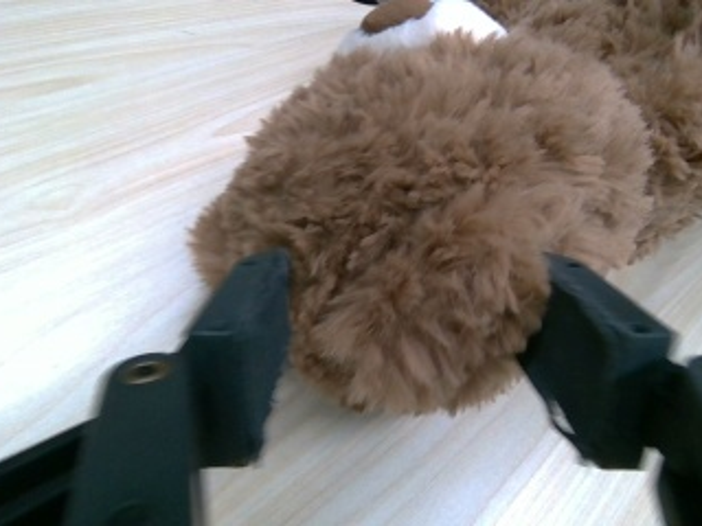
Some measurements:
Straight-line distance, the spot at pixel (240, 483) to the spot at pixel (66, 367) in meters?
Answer: 0.07
closer one? the spot at pixel (126, 60) / the spot at pixel (9, 301)
Answer: spot at pixel (9, 301)
Depth estimate for the spot at pixel (499, 198), please. In meters, please.
Answer: 0.09
What's farther from the viewpoint: the spot at pixel (240, 483) or the spot at pixel (670, 419)?
Answer: spot at pixel (240, 483)
What's the distance to the spot at pixel (332, 419) from the camera position in meters?
Answer: 0.18
distance the spot at pixel (126, 60) and the spot at pixel (9, 301)
In meters, please.
Answer: 0.14
What's the distance from my viewpoint to the spot at pixel (66, 367) in meters?
Answer: 0.16
